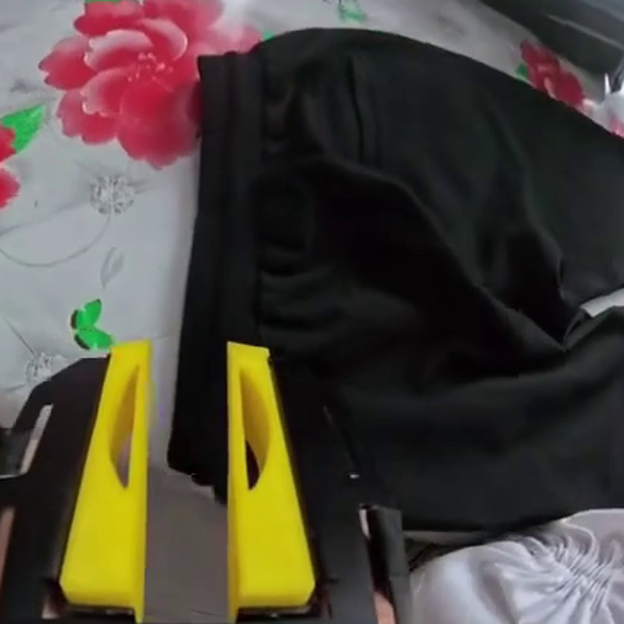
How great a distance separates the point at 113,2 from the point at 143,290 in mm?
275

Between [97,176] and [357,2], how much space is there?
327mm

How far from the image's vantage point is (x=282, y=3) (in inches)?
13.28

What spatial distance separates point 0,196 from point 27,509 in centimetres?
27.0

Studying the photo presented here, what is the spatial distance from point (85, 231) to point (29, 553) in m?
0.24

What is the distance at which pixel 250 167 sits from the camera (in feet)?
0.91

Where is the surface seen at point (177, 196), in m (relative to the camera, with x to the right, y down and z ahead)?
(-0.092, -0.083, 0.275)

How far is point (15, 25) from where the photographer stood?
9.83 inches

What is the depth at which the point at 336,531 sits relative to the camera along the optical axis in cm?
7.2

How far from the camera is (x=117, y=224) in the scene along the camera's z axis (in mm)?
257

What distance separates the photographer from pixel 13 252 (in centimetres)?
22.7

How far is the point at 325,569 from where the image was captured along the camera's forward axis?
6.4 cm

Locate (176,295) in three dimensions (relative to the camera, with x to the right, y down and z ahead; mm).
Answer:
(-89, -12, 260)

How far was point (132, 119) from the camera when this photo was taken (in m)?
0.27

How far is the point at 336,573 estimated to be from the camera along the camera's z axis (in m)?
0.06

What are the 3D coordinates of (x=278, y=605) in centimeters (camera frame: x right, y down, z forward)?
(-0.3, 4.9, 5.9)

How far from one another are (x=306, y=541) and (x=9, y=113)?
13.74 inches
